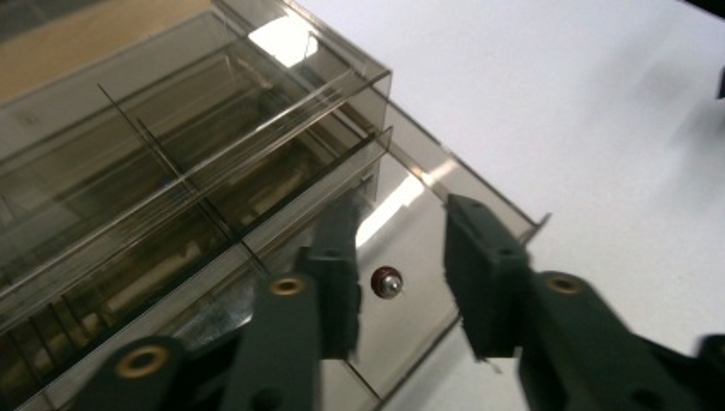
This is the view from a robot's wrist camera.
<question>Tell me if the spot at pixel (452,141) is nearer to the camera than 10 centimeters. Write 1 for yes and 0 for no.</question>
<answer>0</answer>
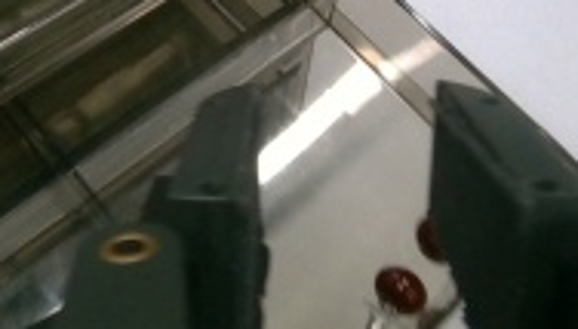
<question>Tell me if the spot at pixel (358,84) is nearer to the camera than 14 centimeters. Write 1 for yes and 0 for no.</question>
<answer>0</answer>
